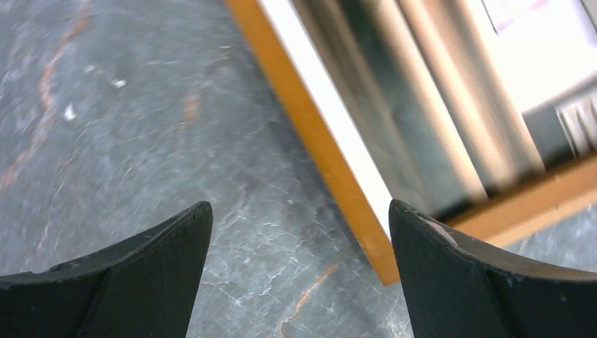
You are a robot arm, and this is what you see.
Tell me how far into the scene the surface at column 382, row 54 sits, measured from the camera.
21.3 cm

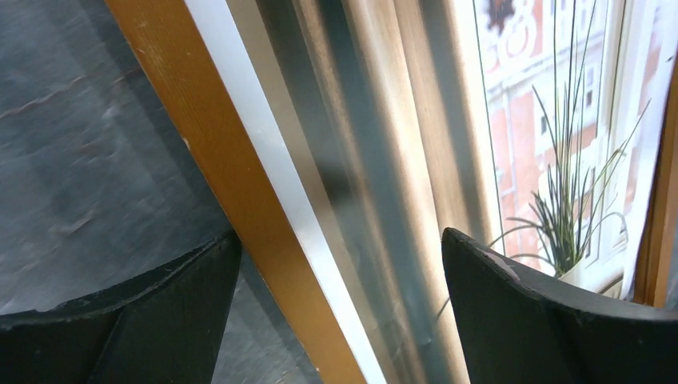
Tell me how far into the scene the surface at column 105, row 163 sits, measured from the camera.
12.2 cm

